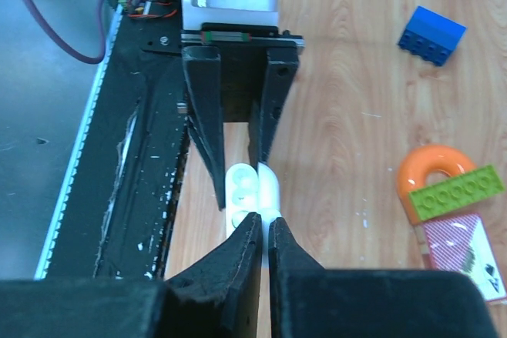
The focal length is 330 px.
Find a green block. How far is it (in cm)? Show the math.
Location: (444, 196)
Opposite edges: (451, 178), (462, 207)
Size in the image = √((462 - 451)² + (207 - 178)²) = 31 px
Real size ≈ 3.2 cm
Depth = focal length · real size / size in the image = 330 · 3.2 / 31 = 34.1 cm
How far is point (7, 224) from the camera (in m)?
0.37
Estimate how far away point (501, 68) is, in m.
0.41
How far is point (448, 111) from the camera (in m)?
0.40
